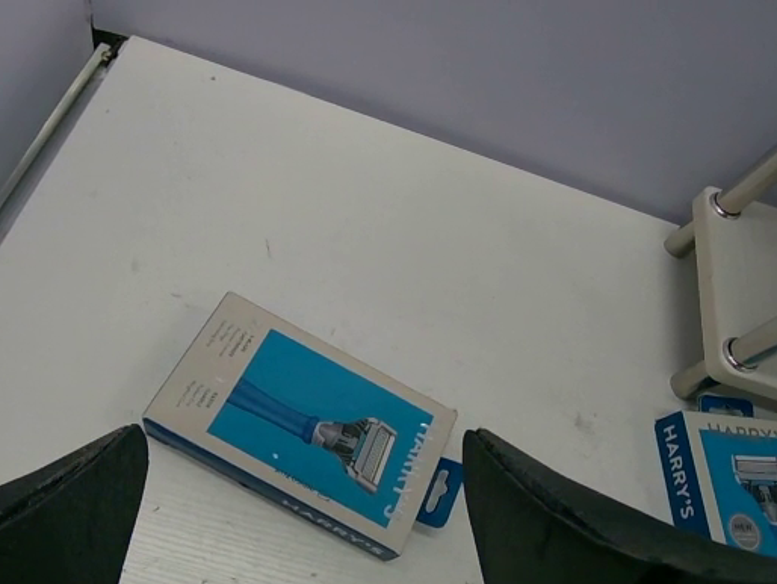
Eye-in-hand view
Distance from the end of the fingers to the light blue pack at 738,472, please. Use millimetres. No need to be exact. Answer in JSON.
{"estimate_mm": 447}
